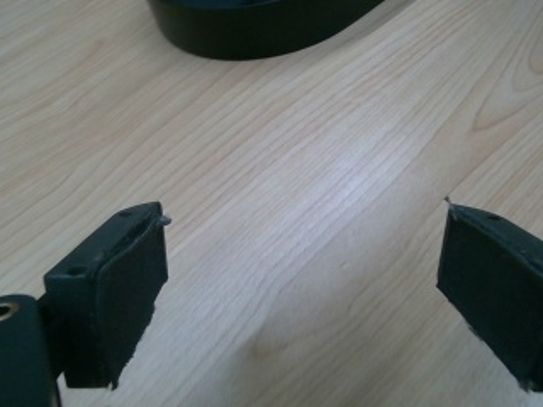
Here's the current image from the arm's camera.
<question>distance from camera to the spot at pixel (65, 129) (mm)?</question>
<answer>198</answer>
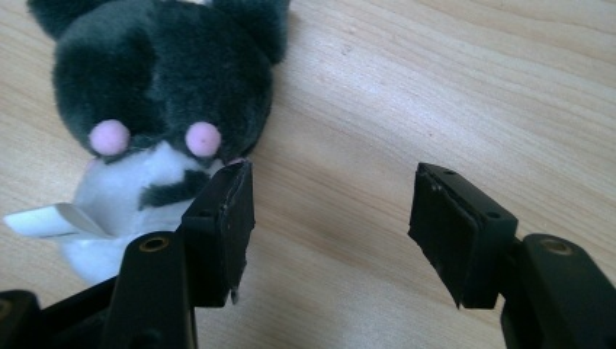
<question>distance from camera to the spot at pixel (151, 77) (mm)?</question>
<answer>92</answer>
